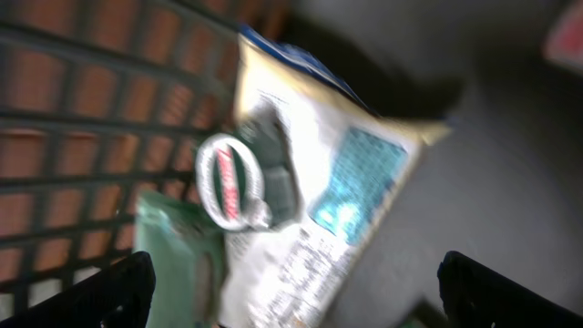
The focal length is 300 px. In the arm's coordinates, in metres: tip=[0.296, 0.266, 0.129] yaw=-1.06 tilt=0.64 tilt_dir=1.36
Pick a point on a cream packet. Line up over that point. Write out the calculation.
Cream packet: at (351, 183)
Spot straight below the gripper: (357, 222)
Gap right in the image ≈ -0.003 m
Gap up in the image ≈ 0.021 m
Image right, in the arm's axes = (cos(yaw), sin(yaw)) = (cos(-1.06), sin(-1.06)) = (0.489, -0.872)
Image up, in the arm's axes = (-sin(yaw), cos(yaw)) = (0.872, 0.489)
Move = gap right × image right + gap up × image up = -0.003 × (0.489, -0.872) + 0.021 × (0.872, 0.489) = (0.017, 0.013) m
Target = tip + move = (0.296, 0.266) + (0.017, 0.013) = (0.313, 0.279) m
Distance to move = √(0.017² + 0.013²) = 0.021 m
Lined up to begin with (within 0.02 m)? 0.021 ≥ 0.02, so no
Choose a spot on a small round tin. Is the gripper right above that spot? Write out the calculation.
Small round tin: at (230, 180)
Spot straight below the gripper: (357, 222)
Gap right in the image ≈ -0.077 m
Gap up in the image ≈ 0.019 m
Image right, in the arm's axes = (cos(yaw), sin(yaw)) = (cos(-1.06), sin(-1.06)) = (0.489, -0.872)
Image up, in the arm's axes = (-sin(yaw), cos(yaw)) = (0.872, 0.489)
Move = gap right × image right + gap up × image up = -0.077 × (0.489, -0.872) + 0.019 × (0.872, 0.489) = (-0.021, 0.076) m
Target = tip + move = (0.296, 0.266) + (-0.021, 0.076) = (0.275, 0.342) m
Distance to move = √((-0.021)² + 0.076²) = 0.079 m
Lined up (within 0.02 m)? 0.079 ≥ 0.02, so no
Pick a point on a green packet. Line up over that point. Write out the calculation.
Green packet: at (178, 251)
Spot straight below the gripper: (357, 222)
Gap right in the image ≈ -0.111 m
Gap up in the image ≈ -0.028 m
Image right, in the arm's axes = (cos(yaw), sin(yaw)) = (cos(-1.06), sin(-1.06)) = (0.489, -0.872)
Image up, in the arm's axes = (-sin(yaw), cos(yaw)) = (0.872, 0.489)
Move = gap right × image right + gap up × image up = -0.111 × (0.489, -0.872) + (-0.028) × (0.872, 0.489) = (-0.079, 0.083) m
Target = tip + move = (0.296, 0.266) + (-0.079, 0.083) = (0.217, 0.349) m
Distance to move = √((-0.079)² + 0.083²) = 0.115 m
Lined up to begin with (within 0.02 m)? 0.115 ≥ 0.02, so no
